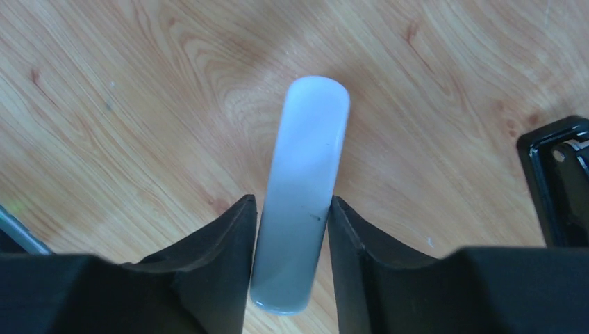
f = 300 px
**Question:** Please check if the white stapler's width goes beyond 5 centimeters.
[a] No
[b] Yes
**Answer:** [a]

